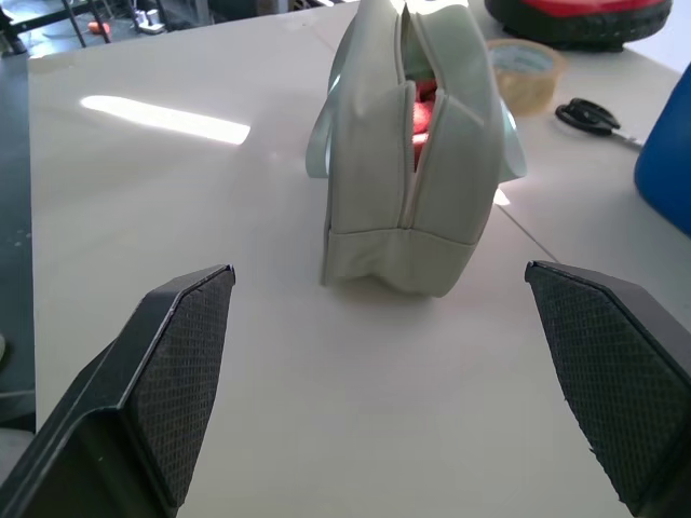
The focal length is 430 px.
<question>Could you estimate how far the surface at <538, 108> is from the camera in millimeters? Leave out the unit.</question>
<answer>492</answer>
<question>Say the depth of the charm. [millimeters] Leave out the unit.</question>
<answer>no charm visible</answer>
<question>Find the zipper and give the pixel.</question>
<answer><408, 130></answer>
